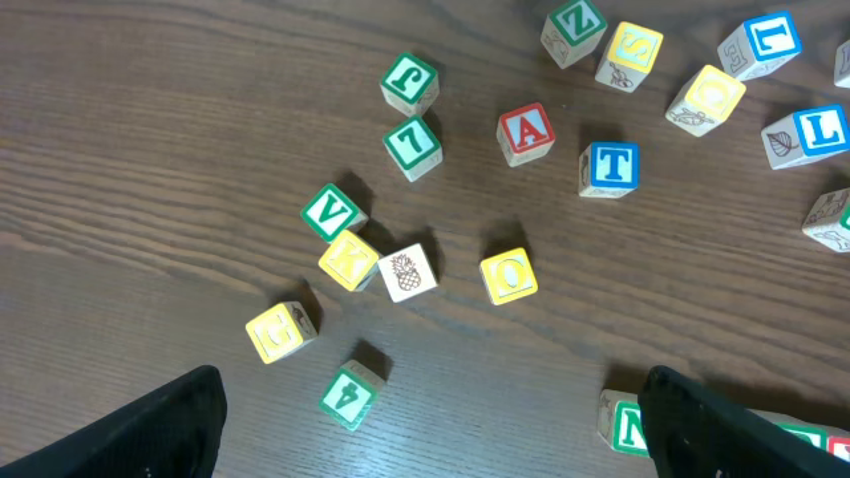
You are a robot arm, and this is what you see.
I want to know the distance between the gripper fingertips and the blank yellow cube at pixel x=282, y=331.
About 209 millimetres

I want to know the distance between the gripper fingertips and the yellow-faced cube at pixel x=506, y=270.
About 187 millimetres

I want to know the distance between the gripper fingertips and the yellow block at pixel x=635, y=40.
About 290 millimetres

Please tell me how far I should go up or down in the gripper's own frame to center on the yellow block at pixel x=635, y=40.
66 millimetres up

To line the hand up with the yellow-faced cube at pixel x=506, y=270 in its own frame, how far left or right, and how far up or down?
50 millimetres right, 66 millimetres down

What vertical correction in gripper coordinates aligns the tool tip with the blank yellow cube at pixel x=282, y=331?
105 millimetres down

